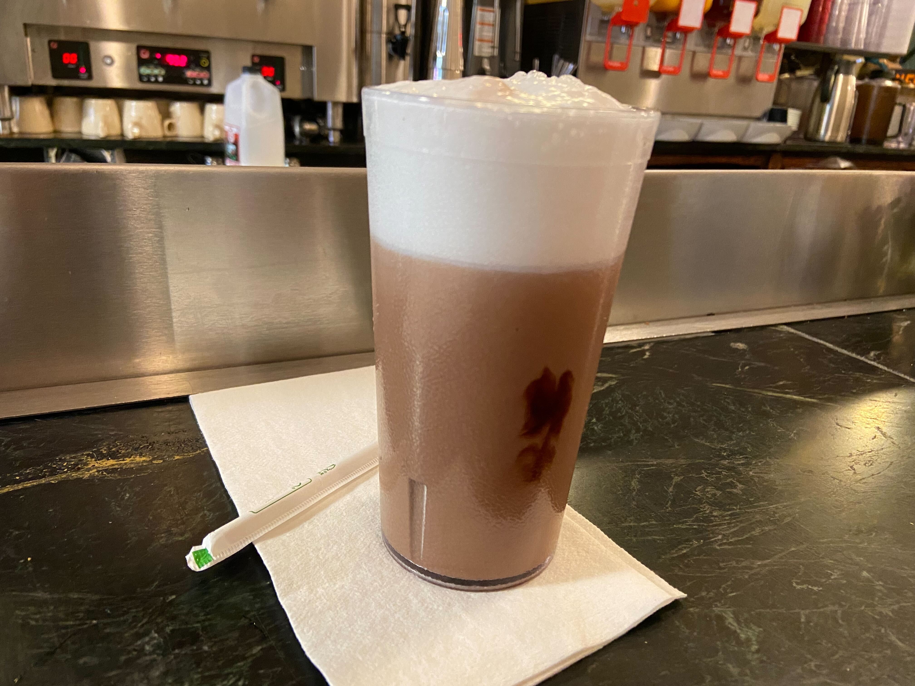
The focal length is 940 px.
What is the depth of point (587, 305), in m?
0.291
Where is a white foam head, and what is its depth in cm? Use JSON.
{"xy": [505, 170], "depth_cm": 27.3}
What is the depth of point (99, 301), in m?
0.392
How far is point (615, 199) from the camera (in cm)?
28.3
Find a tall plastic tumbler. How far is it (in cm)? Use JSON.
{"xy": [490, 306], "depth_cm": 28.4}
